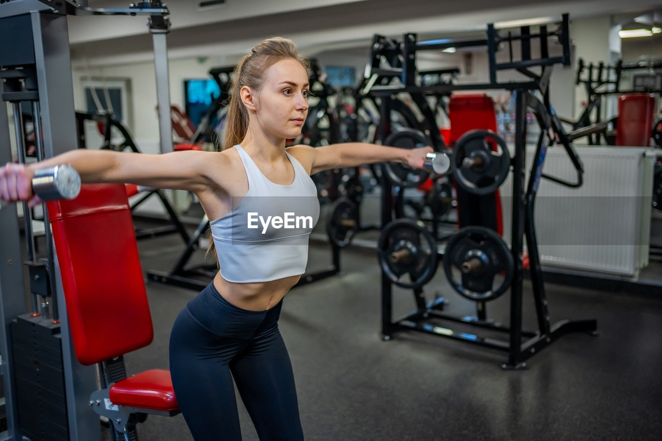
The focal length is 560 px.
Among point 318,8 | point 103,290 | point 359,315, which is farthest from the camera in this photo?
point 318,8

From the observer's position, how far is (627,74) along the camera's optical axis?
4.40 meters

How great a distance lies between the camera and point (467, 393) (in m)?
2.66

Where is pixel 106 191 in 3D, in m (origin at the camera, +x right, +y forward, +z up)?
(-0.67, 1.69, 0.09)

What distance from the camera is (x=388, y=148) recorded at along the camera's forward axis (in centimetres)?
183

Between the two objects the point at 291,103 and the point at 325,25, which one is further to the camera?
the point at 325,25

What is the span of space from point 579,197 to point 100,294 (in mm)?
3787

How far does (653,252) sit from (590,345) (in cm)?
151

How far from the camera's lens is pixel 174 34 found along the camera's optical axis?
7117 millimetres

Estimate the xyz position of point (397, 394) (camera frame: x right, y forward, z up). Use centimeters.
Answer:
(31, 266, -82)

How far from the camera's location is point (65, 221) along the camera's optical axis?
1.54 meters

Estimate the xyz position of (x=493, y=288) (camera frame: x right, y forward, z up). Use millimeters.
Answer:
(867, 3020, -362)

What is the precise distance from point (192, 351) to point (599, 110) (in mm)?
4399

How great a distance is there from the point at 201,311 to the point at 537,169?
219 centimetres

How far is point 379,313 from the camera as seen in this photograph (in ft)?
12.7

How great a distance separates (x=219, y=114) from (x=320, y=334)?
5.50 meters

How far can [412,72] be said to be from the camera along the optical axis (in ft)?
10.3

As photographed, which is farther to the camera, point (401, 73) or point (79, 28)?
point (79, 28)

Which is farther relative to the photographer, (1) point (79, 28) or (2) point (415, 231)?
(1) point (79, 28)

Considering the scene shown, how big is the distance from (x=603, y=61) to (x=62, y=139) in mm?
4414

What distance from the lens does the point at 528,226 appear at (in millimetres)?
2992

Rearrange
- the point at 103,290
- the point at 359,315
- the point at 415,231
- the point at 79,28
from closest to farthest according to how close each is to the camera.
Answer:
the point at 103,290
the point at 415,231
the point at 359,315
the point at 79,28

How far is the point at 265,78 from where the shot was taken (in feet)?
4.26
